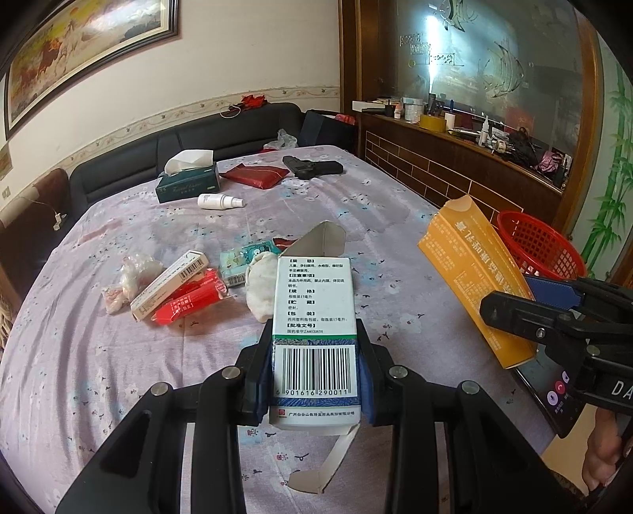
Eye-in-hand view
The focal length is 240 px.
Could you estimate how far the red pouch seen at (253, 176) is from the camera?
0.507 m
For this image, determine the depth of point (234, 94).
1.333 m
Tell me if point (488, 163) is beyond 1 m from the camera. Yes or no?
No
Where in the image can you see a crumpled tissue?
(261, 289)
